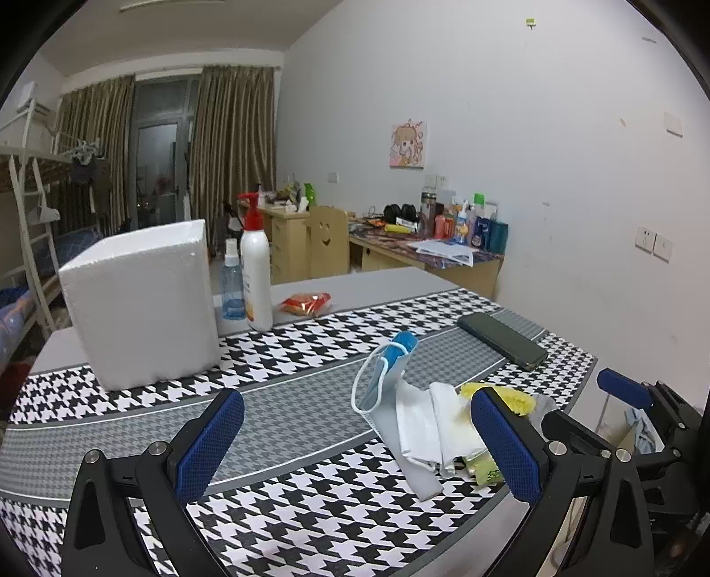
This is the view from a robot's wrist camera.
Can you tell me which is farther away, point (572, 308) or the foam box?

Point (572, 308).

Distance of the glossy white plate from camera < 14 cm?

There isn't a glossy white plate in this view.

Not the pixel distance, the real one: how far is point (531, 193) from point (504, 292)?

Roughly 48.7 cm.

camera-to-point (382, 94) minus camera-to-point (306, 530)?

Roughly 145.2 cm.

